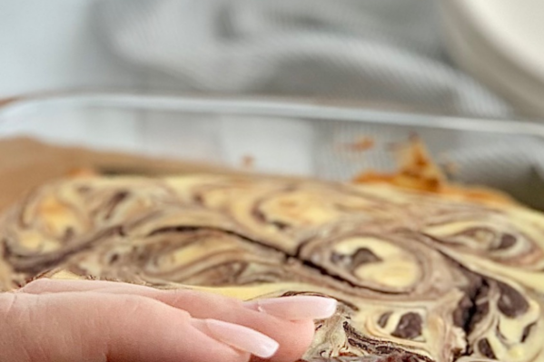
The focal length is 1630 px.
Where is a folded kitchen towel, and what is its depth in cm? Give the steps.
Location: (293, 37)
Edge pixels: (92, 7), (509, 108)
Apparent size = √((509 − 92)² + (108 − 7)²) = 429 px
Physical size ≈ 19.0 cm
Depth = focal length × physical size / apparent size = 1630 × 19.0 / 429 = 72.2 cm
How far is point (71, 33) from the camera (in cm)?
72.1
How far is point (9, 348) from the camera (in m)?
0.331
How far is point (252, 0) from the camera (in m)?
0.741
